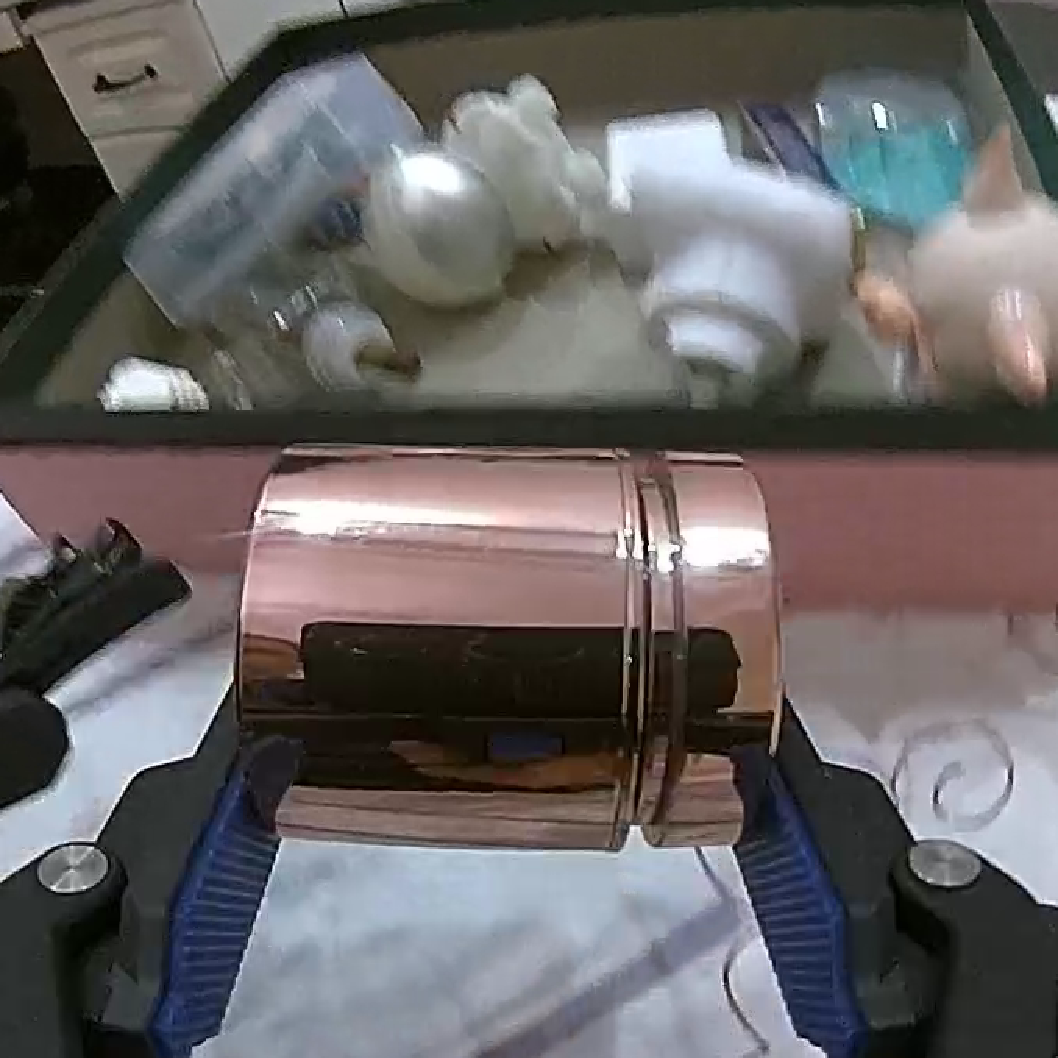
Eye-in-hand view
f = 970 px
**Grasp planning: width of the silver ball located at (436, 222)? Round it.**
around 4 cm

**Give me the depth of the silver ball located at (436, 222). Round it.**
around 27 cm

